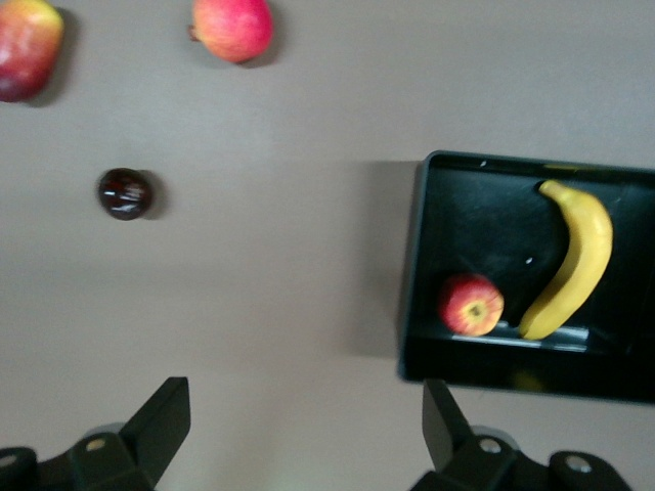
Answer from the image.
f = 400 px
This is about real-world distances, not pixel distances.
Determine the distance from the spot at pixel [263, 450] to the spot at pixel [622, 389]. about 18 inches
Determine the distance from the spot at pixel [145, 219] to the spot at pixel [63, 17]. about 10 inches
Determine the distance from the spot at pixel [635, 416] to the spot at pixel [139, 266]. about 27 inches
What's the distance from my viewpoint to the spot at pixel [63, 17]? about 18 inches
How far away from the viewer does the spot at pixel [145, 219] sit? about 20 inches
